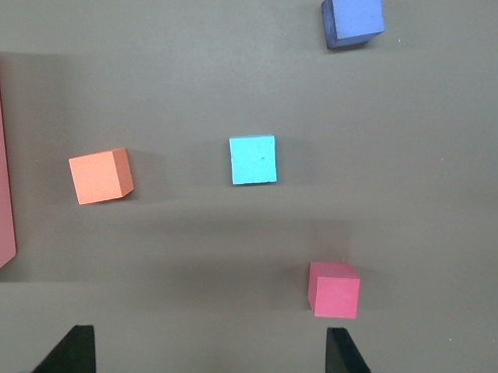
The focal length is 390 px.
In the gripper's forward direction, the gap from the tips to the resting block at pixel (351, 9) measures 331 millimeters.
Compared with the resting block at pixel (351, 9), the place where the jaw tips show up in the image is lower.
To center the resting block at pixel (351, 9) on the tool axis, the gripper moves 148 millimeters right and 251 millimeters up.
